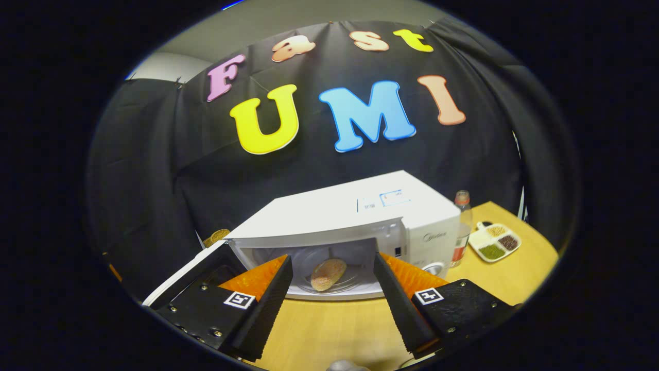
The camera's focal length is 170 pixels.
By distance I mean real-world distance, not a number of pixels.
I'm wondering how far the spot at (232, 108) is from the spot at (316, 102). 16.5 inches
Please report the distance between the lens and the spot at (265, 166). 25.2 inches
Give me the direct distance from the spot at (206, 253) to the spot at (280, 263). 7.9 inches
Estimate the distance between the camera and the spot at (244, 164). 25.3 inches
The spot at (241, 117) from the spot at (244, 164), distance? 9.9 inches
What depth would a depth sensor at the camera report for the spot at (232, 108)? 23.4 inches
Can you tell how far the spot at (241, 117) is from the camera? 23.5 inches
